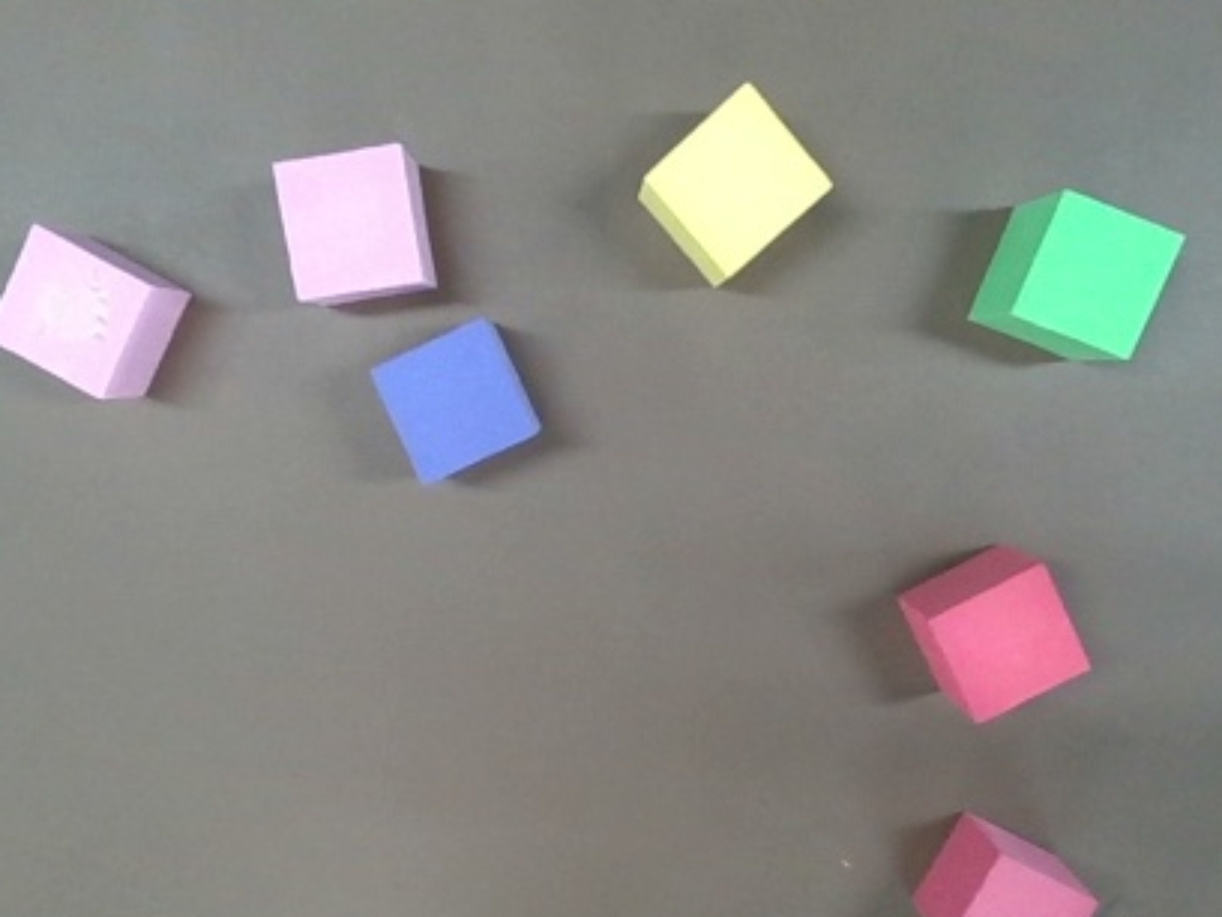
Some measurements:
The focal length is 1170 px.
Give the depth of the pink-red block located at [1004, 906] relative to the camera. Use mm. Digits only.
591
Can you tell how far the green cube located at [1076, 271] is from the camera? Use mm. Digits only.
530
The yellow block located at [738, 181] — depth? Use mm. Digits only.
528
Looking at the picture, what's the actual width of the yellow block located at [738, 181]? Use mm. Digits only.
70
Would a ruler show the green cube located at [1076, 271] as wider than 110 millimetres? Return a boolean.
False
